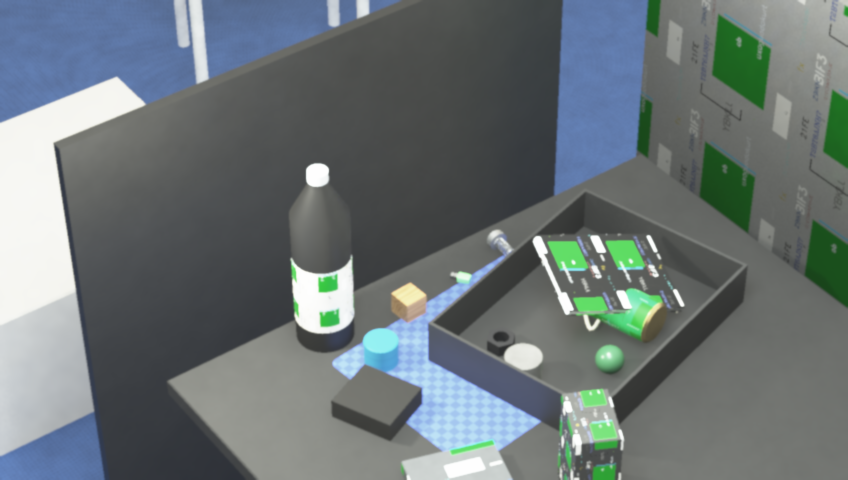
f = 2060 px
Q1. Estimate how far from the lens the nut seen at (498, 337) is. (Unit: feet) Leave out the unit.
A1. 10.1

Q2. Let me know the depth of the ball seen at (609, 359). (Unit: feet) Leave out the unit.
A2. 9.9

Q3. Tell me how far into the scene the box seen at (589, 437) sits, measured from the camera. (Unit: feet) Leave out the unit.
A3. 8.9

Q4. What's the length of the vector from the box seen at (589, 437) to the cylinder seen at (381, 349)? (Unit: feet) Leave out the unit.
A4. 1.4

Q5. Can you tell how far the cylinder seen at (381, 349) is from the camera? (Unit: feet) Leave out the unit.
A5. 9.9

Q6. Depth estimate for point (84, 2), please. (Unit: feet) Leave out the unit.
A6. 17.2

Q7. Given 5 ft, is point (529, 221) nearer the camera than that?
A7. No

